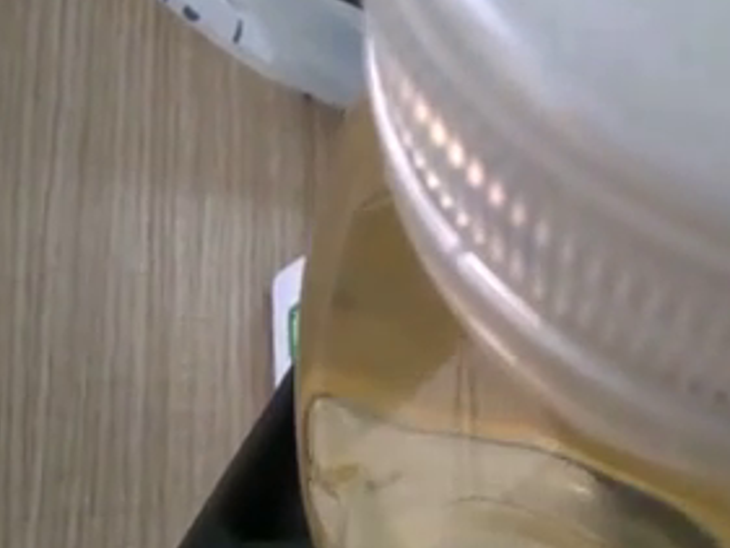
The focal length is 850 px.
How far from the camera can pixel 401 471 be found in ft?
0.238

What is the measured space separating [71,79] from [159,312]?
0.082 meters

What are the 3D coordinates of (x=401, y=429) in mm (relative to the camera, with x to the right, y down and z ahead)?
(3, 13, 73)

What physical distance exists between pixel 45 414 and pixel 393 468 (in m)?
0.211

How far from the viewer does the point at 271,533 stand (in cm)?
8.3

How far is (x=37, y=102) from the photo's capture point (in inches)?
11.57

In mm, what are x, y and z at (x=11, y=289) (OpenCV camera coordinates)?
(-100, 5, 271)

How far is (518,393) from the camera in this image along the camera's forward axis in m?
0.067

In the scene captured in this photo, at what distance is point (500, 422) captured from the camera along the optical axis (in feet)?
0.223

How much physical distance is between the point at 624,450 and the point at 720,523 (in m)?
0.010

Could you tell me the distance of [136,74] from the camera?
0.311m

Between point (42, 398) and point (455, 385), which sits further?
point (42, 398)

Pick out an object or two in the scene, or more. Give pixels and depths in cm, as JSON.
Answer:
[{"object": "bottle", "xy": [694, 505], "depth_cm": 6.4}]

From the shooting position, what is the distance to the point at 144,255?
290 millimetres

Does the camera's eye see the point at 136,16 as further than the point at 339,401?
Yes

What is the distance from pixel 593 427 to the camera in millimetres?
63

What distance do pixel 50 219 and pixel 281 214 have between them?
0.239 feet

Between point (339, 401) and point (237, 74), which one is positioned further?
point (237, 74)
